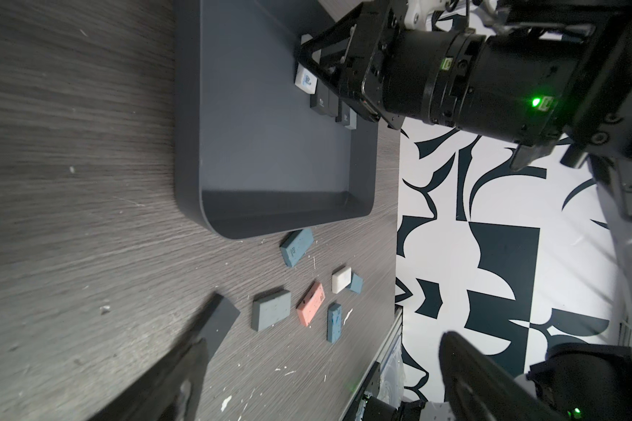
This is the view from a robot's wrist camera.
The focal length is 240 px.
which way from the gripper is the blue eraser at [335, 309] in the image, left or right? right
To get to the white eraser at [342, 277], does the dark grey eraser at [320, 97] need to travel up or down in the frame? down
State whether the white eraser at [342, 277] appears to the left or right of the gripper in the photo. right
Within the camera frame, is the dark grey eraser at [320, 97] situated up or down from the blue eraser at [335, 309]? up
